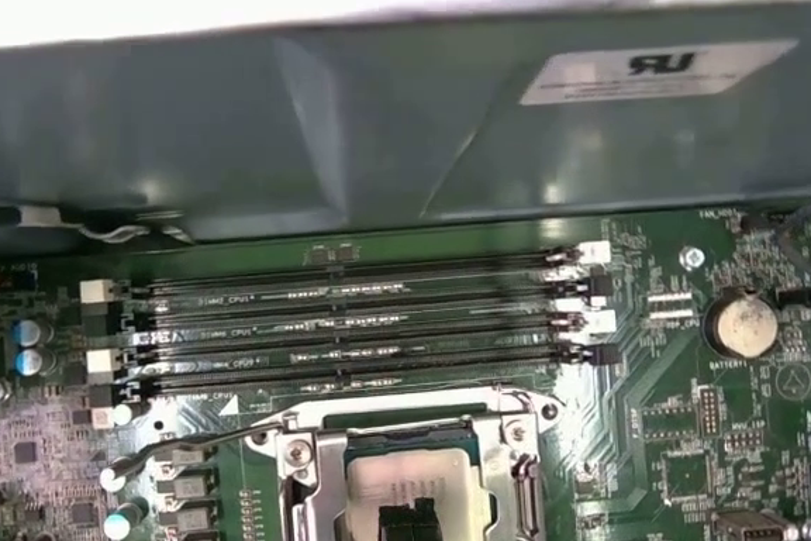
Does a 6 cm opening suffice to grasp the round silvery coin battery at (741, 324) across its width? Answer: Yes.
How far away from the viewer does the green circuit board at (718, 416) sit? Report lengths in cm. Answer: 18.5 cm from the camera.
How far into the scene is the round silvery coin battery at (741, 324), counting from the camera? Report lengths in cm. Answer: Its depth is about 17.9 cm.
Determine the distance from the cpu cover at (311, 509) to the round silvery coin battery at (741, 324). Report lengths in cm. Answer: Straight line: 14.9 cm.
